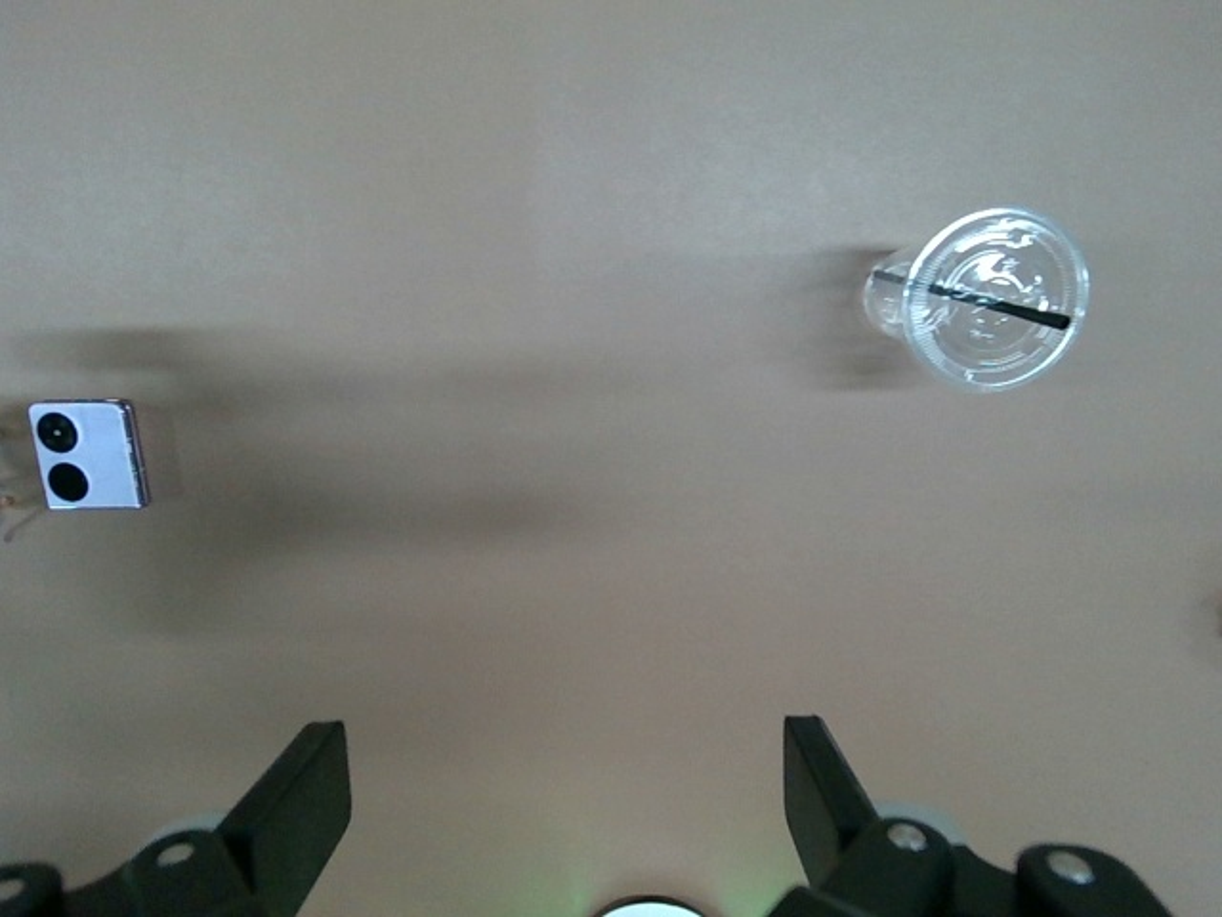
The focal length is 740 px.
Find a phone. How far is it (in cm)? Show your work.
Position in the image: (86, 440)
Opposite edges: (84, 402), (93, 507)
Span in the image = √((93 − 84)² + (507 − 402)²) = 105 px
Actual span ≈ 8.3 cm
Distance from the camera = focal length × actual span ÷ span in the image = 740 × 8.3 ÷ 105 = 58.5 cm
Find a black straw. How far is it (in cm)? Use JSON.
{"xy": [1054, 319], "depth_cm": 35.5}
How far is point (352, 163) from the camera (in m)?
0.523
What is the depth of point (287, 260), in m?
0.541
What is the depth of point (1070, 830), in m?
0.637
